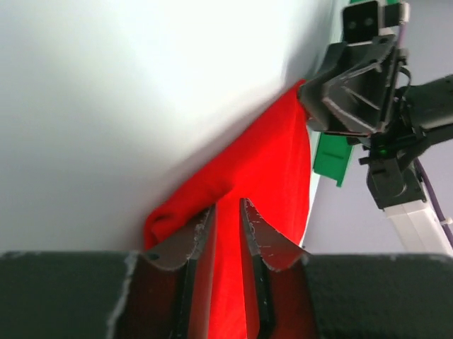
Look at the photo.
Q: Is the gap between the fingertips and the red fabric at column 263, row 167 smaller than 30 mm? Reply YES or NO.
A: NO
